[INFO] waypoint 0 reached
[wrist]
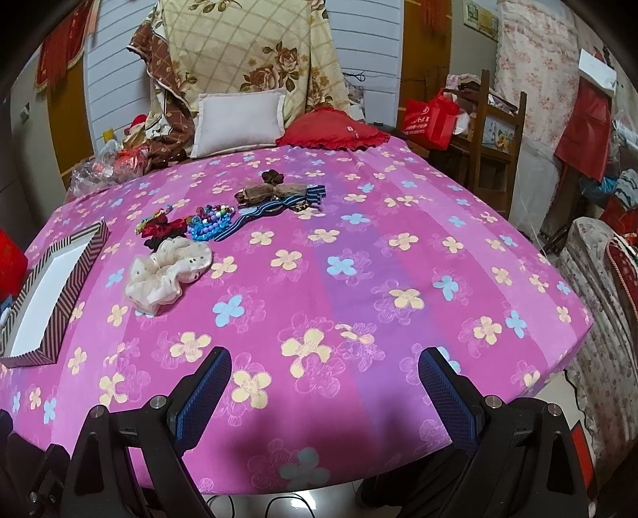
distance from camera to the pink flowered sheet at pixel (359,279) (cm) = 29.2
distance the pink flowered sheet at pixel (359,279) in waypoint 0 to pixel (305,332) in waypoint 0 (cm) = 9.7
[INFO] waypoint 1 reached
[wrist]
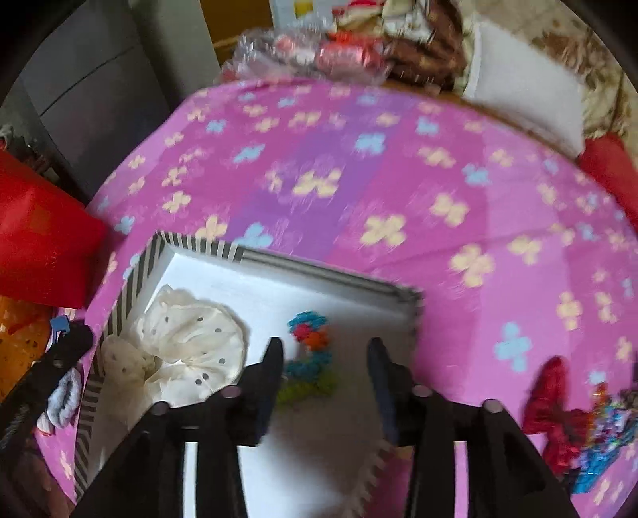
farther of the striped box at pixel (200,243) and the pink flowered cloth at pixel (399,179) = pink flowered cloth
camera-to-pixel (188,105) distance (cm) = 37.7
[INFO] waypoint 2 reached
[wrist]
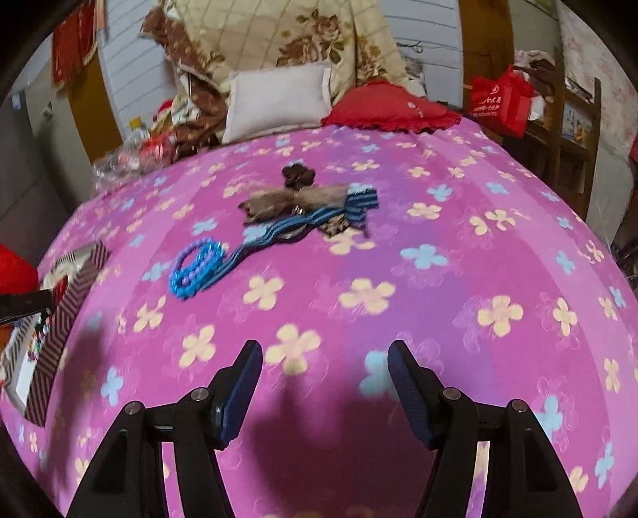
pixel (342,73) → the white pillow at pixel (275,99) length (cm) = 30.0
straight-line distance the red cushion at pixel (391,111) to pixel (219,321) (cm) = 64.2
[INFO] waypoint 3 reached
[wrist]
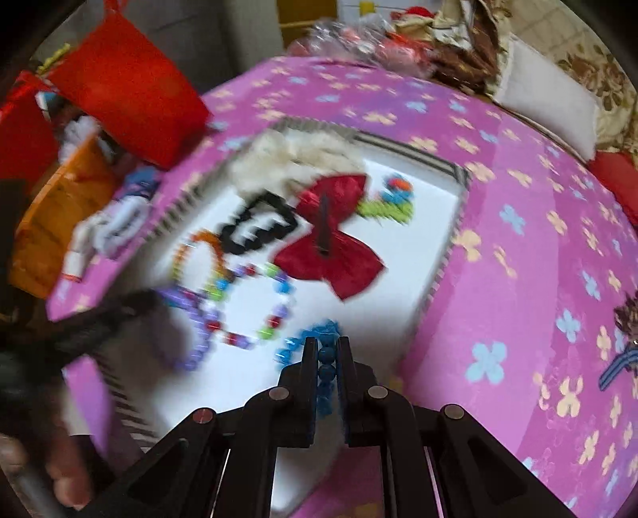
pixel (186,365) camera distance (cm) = 16.1
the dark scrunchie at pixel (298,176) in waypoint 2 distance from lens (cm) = 30.0
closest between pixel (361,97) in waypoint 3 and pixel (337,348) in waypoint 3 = pixel (337,348) in waypoint 3
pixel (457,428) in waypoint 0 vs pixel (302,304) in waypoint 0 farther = pixel (302,304) in waypoint 0
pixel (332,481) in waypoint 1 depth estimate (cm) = 11.9
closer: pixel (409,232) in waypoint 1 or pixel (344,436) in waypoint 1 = pixel (344,436) in waypoint 1
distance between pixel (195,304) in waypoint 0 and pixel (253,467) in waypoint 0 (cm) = 19.0
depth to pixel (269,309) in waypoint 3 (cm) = 17.9
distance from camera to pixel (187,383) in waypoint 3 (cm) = 15.6
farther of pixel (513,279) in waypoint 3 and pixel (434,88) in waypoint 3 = pixel (434,88) in waypoint 3
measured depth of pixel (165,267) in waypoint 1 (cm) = 20.4
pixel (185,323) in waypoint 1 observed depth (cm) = 14.5
